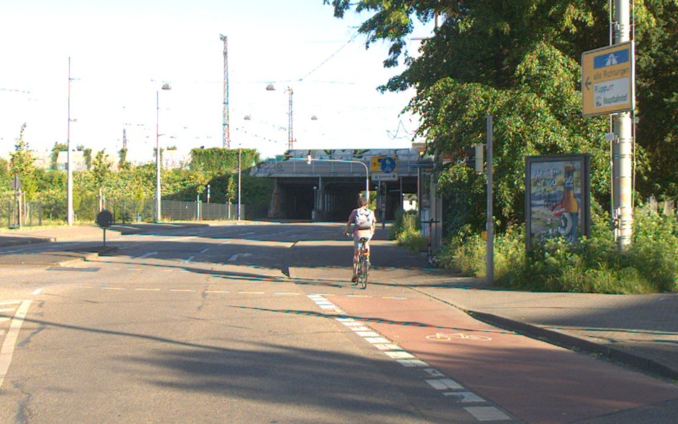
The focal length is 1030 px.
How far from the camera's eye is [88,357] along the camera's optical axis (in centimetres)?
1034

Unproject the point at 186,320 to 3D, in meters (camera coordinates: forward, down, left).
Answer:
(14.01, 1.41, 2.08)

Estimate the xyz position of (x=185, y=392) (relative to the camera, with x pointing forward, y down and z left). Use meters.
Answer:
(8.54, 1.43, 1.28)

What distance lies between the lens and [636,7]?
82.1 ft

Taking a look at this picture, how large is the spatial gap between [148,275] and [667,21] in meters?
14.6

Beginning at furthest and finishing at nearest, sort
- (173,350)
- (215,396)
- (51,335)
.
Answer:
(51,335) → (173,350) → (215,396)

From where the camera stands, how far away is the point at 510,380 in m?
9.33

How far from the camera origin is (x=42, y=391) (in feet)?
27.6

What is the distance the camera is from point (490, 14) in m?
25.0

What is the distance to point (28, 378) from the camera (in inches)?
357

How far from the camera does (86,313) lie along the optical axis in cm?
1464

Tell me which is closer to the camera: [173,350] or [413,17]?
[173,350]

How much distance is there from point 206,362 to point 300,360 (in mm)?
943

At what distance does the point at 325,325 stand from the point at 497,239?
1344cm

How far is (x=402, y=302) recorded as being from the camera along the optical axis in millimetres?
18386

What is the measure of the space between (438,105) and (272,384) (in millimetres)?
18107

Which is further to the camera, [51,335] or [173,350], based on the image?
[51,335]

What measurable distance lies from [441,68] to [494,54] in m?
1.81

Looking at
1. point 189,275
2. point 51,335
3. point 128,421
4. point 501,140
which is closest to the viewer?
point 128,421

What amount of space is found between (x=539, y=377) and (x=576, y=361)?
4.45 ft

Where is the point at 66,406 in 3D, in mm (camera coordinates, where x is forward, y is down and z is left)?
(7791, 1409, 2074)

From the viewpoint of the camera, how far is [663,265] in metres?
19.6

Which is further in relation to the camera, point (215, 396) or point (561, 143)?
point (561, 143)
